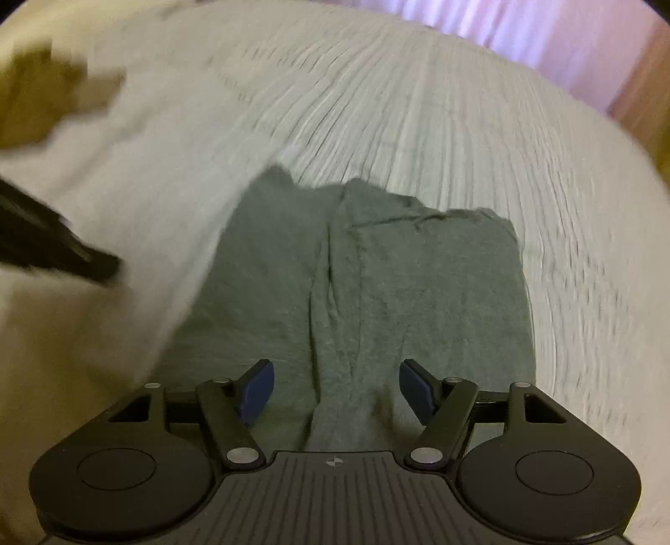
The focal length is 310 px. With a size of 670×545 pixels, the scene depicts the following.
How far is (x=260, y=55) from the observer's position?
1.617 feet

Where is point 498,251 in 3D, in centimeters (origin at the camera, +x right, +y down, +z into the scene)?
(17.6, -4.1, 31.0)

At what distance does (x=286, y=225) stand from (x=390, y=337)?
0.14 metres

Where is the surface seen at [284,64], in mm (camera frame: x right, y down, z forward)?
(-103, -427, 474)

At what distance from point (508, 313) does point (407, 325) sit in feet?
0.37

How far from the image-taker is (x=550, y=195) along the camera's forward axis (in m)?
0.41

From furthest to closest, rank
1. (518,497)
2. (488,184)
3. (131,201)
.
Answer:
(488,184) → (131,201) → (518,497)

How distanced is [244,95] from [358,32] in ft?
1.81

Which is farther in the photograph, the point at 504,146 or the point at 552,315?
the point at 504,146

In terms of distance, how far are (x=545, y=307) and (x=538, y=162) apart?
1.088 feet

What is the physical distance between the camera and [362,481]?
5.1 centimetres

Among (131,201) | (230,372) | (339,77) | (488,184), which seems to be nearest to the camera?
(230,372)

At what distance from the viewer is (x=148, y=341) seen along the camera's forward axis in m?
0.21

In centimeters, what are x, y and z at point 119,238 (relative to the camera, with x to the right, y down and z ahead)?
(-21.2, -4.9, 24.4)

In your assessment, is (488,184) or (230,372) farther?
(488,184)

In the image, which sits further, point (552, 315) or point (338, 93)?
point (338, 93)

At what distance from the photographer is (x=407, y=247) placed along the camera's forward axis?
287 millimetres

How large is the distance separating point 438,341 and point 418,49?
2.738ft

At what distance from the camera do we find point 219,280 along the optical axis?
242 mm

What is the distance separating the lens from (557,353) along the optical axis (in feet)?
0.87

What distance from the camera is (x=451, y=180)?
1.192ft

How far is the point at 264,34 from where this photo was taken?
22.66 inches

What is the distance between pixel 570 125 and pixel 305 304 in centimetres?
93.2
